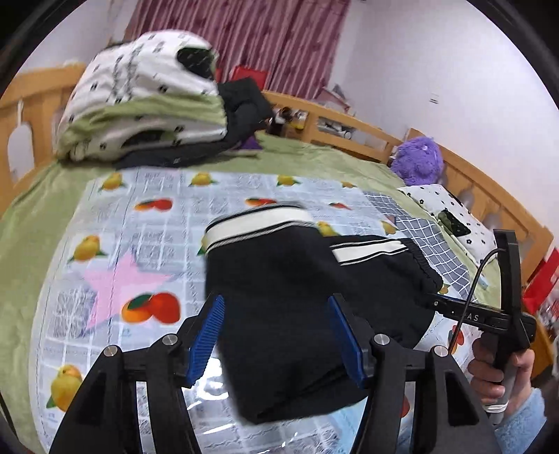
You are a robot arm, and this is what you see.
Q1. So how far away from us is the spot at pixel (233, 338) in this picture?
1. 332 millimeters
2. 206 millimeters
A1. 2

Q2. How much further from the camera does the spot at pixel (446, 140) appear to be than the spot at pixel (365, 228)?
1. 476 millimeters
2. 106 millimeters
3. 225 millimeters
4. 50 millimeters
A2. 1

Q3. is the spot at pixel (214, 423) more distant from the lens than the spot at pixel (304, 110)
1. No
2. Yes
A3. 1

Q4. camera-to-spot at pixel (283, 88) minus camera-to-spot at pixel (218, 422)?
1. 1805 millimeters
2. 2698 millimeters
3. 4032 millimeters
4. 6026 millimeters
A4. 1

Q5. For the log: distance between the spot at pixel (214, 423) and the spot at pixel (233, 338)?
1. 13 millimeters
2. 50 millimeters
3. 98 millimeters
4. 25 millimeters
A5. 3

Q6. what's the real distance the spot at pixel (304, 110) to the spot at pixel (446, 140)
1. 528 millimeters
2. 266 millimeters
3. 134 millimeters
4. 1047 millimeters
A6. 4

